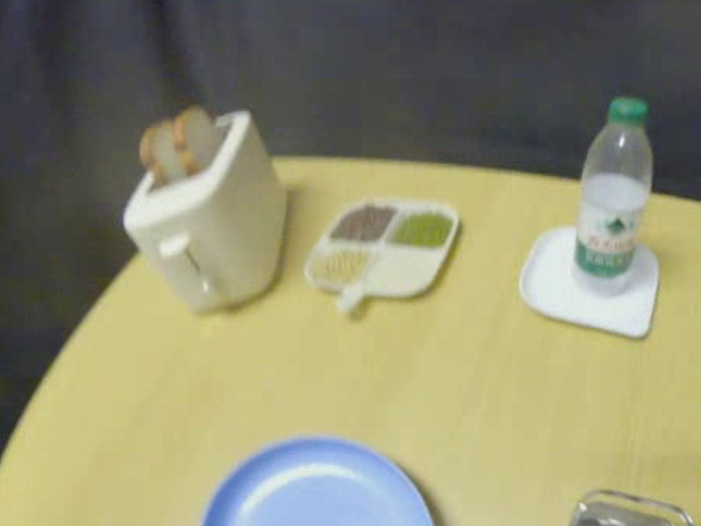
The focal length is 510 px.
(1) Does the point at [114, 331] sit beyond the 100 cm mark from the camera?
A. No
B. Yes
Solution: A.
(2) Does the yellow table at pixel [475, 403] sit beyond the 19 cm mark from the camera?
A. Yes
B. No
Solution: A.
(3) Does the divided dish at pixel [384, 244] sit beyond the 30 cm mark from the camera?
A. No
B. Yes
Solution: B.
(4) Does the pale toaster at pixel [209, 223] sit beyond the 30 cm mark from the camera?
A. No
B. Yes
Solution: B.
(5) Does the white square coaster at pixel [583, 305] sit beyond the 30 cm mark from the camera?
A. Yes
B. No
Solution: A.
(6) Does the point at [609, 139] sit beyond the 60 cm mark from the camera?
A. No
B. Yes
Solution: A.
